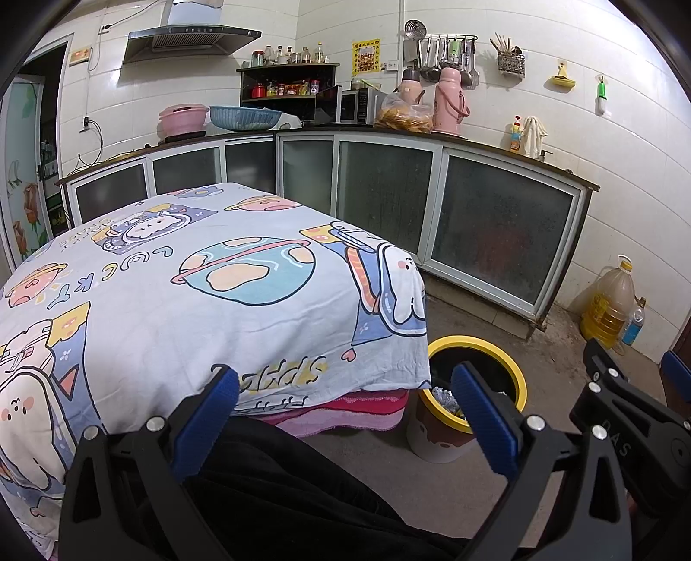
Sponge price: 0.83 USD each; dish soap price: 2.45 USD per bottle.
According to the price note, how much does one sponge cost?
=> 0.83 USD
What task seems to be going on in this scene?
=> No clear task is visible, as the gripper is open and holding nothing.
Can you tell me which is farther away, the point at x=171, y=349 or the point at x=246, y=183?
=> point at x=246, y=183
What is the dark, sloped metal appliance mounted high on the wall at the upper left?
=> It is a range hood.
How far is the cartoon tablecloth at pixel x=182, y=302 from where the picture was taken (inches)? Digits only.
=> 9
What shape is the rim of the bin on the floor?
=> Round
